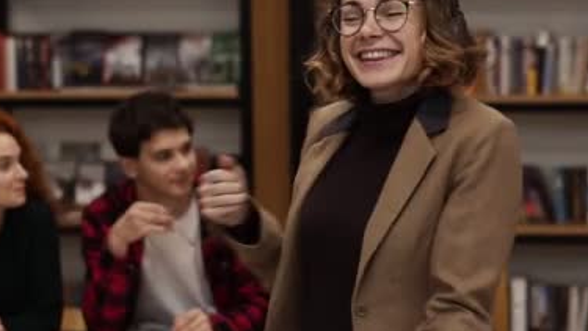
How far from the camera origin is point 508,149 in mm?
1871

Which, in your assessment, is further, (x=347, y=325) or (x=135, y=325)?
(x=135, y=325)

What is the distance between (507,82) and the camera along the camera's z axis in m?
4.95

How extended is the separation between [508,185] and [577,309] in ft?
10.7

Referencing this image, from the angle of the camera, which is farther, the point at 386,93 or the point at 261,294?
the point at 261,294

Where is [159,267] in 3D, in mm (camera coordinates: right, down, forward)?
(-321, 243, 3283)

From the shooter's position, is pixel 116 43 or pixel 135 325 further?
pixel 116 43

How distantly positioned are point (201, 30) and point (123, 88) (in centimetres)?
39

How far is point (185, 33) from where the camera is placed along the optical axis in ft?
16.8

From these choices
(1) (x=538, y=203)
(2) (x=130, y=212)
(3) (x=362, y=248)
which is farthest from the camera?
(1) (x=538, y=203)

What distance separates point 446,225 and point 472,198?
50mm

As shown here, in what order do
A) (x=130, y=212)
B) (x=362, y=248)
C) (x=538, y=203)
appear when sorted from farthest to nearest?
(x=538, y=203), (x=130, y=212), (x=362, y=248)

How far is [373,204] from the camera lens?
1908 millimetres

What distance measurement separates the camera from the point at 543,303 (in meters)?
5.00

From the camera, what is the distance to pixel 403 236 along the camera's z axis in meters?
1.85

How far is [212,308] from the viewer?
10.8 ft

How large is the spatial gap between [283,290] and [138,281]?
127 centimetres

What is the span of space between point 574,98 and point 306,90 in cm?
96

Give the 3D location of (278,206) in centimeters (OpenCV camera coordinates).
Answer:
(-6, 15, 499)

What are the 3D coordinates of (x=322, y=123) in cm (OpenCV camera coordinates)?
(4, -6, 208)

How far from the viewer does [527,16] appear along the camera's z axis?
5.10 metres

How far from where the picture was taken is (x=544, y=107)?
16.2ft

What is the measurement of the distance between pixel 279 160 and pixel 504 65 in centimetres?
88
